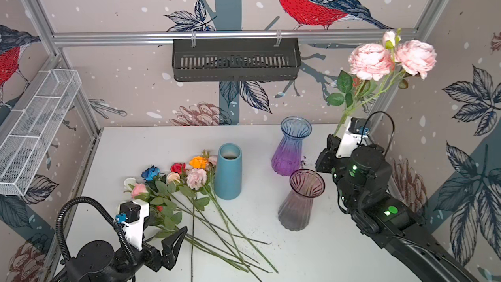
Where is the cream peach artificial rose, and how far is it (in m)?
(172, 176), 1.036 m
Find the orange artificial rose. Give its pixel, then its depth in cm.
(200, 162), 107.1 cm
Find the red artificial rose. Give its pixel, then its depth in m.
(176, 167), 1.069 m
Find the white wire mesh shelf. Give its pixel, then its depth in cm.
(26, 136), 79.0 cm
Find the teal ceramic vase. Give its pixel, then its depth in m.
(229, 166), 0.885 m
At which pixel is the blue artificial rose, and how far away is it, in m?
(150, 173), 1.025 m
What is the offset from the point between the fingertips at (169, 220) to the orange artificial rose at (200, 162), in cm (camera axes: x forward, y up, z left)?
42.3, 11.7, -4.4
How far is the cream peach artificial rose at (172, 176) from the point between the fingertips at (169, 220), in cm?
39.7
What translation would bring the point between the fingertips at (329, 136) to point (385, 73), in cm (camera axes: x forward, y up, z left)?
-16.0, 11.3, -4.6
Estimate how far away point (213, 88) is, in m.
1.154
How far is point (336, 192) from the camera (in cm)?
104.7
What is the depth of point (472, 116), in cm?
74.9
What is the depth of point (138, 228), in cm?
54.4
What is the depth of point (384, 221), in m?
0.502
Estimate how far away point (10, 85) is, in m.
0.807
